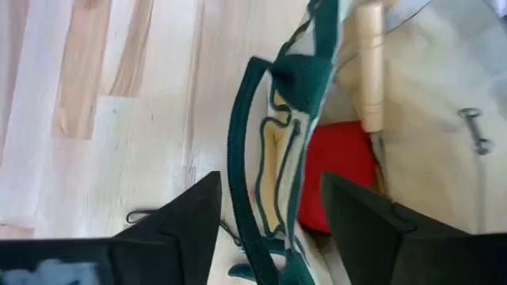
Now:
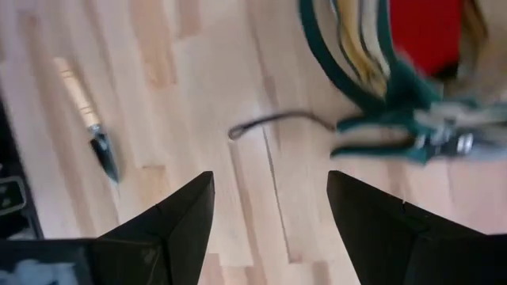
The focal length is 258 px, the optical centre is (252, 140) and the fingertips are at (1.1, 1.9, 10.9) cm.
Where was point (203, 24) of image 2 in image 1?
[141, 89]
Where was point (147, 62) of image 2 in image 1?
[62, 107]
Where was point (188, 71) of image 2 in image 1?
[106, 131]
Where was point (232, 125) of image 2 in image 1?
[135, 207]
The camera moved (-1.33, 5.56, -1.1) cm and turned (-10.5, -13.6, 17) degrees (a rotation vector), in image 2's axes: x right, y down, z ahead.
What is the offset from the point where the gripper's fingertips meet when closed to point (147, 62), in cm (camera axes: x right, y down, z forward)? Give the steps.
In image 1: (62, 107)
Lens distortion: small
Without the rotation = (62, 107) rotated by (10.5, 13.6, -17) degrees = (133, 109)
Parallax in y = 109 - 62 = 47 px
Pixels from centre = 109 - 140 = -31 px
Depth = (focal length × move down - pixels from centre × move ahead) / parallax = (258 × 5.56 - (-31) × (-1.1)) / 47 = (1434.48 - 34.1) / 47 = 1400.38 / 47 = 29.8 cm
Right of the camera = (x - centre x) × depth / focal length = (147 - 252) × 29.8 / 258 = -12.1 cm
Down from the camera = (y - centre y) × depth / focal length = (62 - 140) × 29.8 / 258 = -9.0 cm
From the fingertips = (right, down, depth) - fingertips = (-12.1, -9.0, 29.8) - (1.1, 1.9, 10.9) = (-13.2, -10.9, 18.9) cm
Between the fingers? no
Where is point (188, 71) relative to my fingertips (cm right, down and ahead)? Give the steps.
In image 1: (106, 131)
Lens distortion: small
Without the rotation = (106, 131) rotated by (10.5, 13.6, -17) degrees = (174, 118)
Parallax in y = 118 - 71 = 47 px
Pixels from centre = 118 - 140 = -22 px
Depth = (focal length × move down - pixels from centre × move ahead) / parallax = (258 × 5.56 - (-22) × (-1.1)) / 47 = (1434.48 - 24.2) / 47 = 1410.28 / 47 = 30.0 cm
Right of the camera = (x - centre x) × depth / focal length = (188 - 252) × 30.0 / 258 = -7.4 cm
Down from the camera = (y - centre y) × depth / focal length = (71 - 140) × 30.0 / 258 = -8.0 cm
From the fingertips = (right, down, depth) - fingertips = (-7.4, -8.0, 30.0) - (1.1, 1.9, 10.9) = (-8.5, -9.9, 19.1) cm
Between the fingers? no
